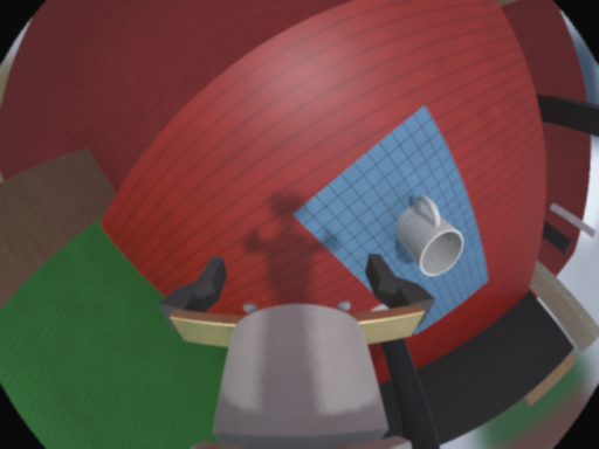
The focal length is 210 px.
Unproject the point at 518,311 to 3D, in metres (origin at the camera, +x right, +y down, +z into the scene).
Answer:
(0.936, 0.372, 0.486)

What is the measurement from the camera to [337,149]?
28.6cm

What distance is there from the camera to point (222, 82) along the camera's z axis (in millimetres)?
237

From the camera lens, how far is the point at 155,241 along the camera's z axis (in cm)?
35.3

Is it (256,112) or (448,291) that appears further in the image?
(448,291)

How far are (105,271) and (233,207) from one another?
33.5 cm

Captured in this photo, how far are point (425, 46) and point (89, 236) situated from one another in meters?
0.733

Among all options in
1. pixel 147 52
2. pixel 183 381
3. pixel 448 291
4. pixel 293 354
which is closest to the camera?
pixel 293 354

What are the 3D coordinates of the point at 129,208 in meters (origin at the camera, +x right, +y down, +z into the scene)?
(-0.336, -0.031, 0.320)

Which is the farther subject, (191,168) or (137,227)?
(137,227)

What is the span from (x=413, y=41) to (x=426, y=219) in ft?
0.930

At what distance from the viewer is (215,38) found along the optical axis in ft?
2.570

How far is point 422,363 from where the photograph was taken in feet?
2.065

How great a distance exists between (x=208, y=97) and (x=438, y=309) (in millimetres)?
691

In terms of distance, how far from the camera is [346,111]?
26.1 centimetres

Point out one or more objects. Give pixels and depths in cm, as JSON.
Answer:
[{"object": "mug", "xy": [422, 232], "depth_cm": 26.6}]

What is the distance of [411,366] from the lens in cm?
29.2

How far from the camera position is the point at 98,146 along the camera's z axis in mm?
1000
